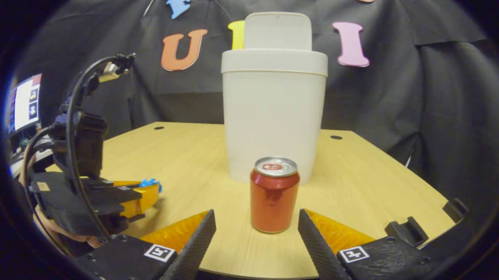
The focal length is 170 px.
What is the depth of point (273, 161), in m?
0.231
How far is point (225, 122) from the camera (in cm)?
33.3
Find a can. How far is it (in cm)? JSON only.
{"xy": [273, 194], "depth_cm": 19.4}
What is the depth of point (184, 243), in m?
0.086
